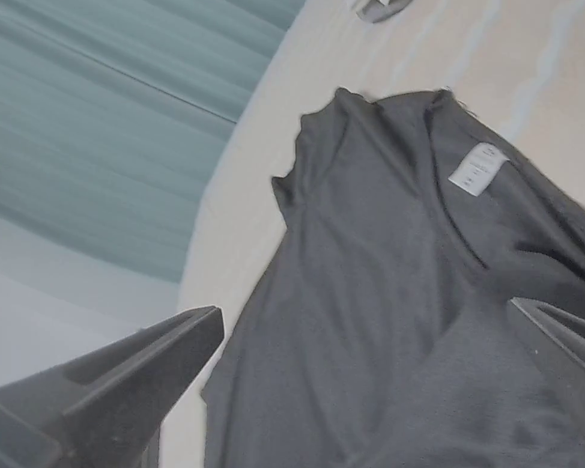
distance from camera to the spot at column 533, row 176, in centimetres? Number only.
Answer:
12.4
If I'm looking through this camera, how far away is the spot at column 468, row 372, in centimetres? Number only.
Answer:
12.5
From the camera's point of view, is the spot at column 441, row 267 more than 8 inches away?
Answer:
nope
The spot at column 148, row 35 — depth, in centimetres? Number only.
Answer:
135.2
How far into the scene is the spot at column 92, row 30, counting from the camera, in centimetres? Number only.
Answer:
128.6
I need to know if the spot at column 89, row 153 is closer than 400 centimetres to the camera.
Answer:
yep
